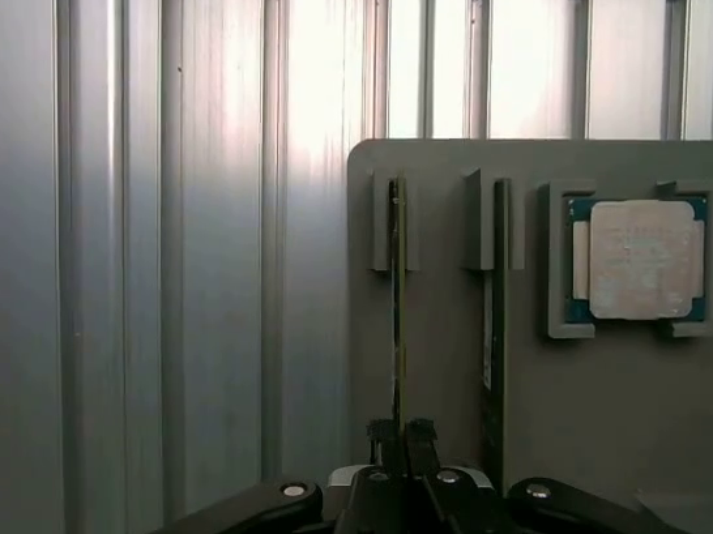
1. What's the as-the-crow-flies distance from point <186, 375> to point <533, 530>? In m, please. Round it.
~0.15 m
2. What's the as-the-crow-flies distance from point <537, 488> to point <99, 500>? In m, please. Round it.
~0.18 m
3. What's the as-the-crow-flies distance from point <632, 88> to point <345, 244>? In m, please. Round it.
~0.13 m
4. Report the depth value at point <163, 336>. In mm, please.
~205 mm
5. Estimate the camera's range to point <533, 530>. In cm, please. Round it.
~9 cm
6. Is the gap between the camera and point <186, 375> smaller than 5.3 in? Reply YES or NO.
NO
